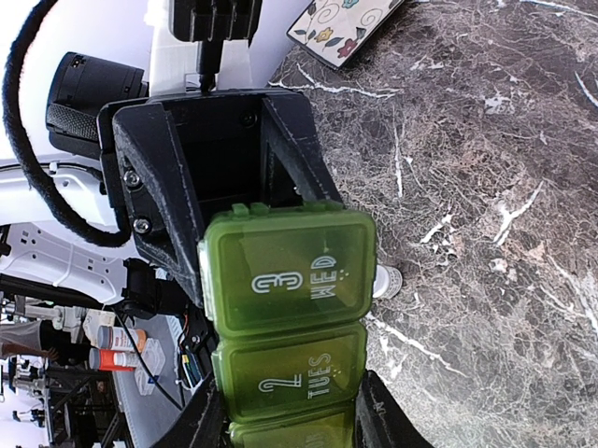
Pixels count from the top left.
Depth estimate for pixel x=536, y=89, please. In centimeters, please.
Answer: 22.6 cm
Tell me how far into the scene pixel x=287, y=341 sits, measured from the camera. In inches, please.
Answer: 3.0 in
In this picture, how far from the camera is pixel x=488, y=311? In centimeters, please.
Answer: 22.7 cm
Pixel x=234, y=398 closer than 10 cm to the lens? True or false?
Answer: true
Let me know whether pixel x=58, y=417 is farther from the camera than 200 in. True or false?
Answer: false
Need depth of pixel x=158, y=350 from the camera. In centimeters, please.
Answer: 57.4 cm
